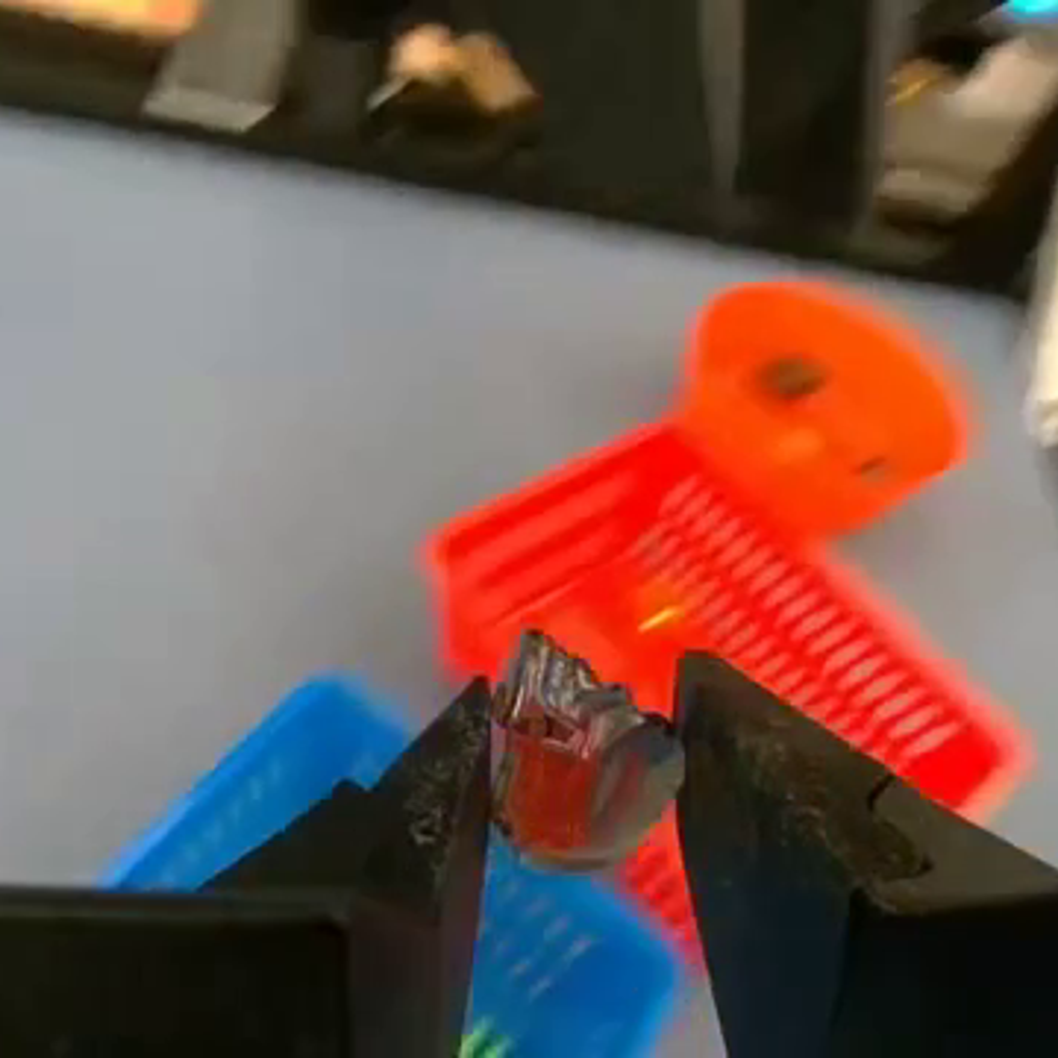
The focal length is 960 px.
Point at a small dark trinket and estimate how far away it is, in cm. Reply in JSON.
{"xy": [559, 724], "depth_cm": 9.6}
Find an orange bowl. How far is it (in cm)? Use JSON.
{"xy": [821, 392], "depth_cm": 43.9}
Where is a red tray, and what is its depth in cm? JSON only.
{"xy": [700, 603], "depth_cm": 34.0}
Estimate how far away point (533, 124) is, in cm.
50.5
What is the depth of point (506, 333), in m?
0.426
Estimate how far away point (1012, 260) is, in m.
0.514
